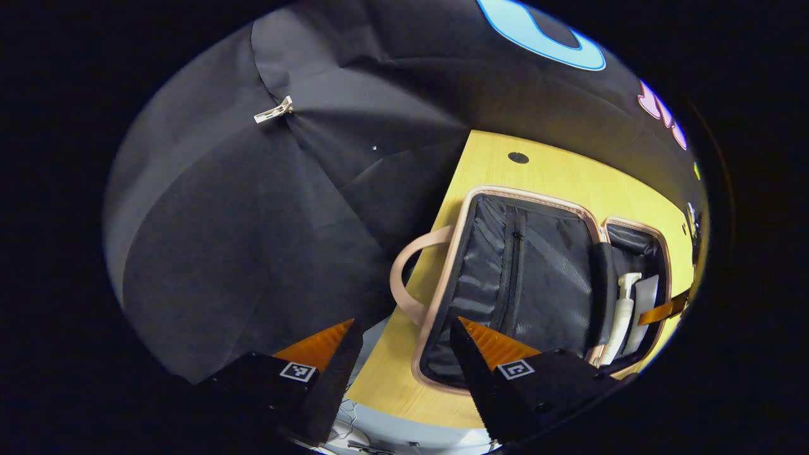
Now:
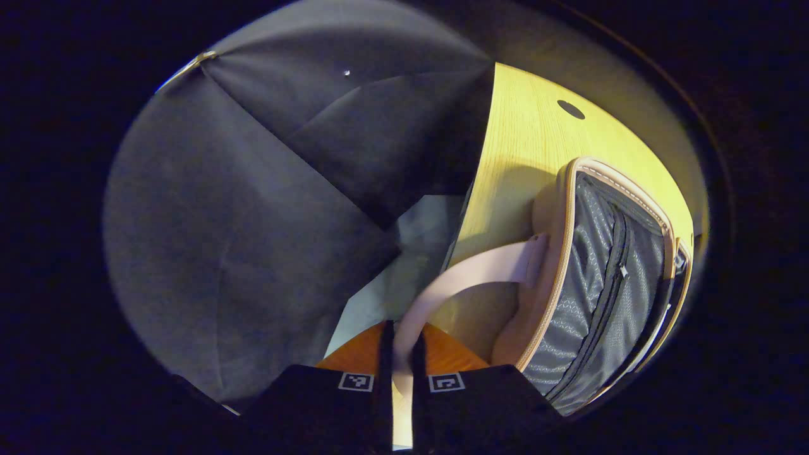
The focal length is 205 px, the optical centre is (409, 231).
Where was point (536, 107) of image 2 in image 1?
[488, 160]
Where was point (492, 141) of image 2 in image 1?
[453, 190]
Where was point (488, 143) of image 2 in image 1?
[451, 191]
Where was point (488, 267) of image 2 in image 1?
[437, 235]
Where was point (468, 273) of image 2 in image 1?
[429, 237]
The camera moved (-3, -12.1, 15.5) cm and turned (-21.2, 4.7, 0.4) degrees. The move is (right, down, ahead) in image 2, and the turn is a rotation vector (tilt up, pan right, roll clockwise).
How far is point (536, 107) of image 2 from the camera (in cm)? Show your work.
Same point in image 1: (488, 160)
Lens distortion: too large to triangulate
Depth ≈ 20.0 cm
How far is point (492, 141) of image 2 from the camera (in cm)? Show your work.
Same point in image 1: (453, 190)
Lens distortion: too large to triangulate
Depth ≈ 17.9 cm
